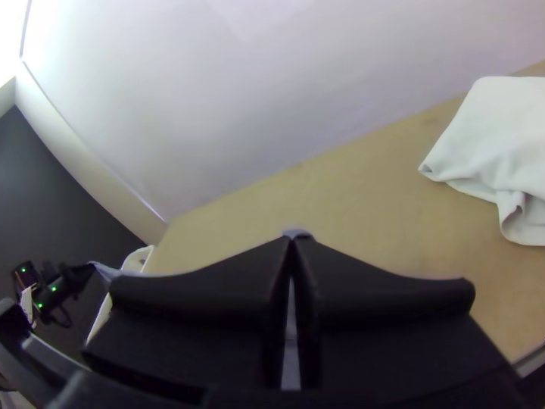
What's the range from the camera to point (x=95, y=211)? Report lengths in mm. 1502 millimeters.
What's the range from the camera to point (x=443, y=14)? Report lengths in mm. 321 millimeters.
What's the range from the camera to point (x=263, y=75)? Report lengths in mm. 557 millimeters.
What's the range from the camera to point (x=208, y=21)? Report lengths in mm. 481 millimeters.
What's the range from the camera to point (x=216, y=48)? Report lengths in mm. 533 millimeters.
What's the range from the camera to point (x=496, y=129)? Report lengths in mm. 216 millimeters.
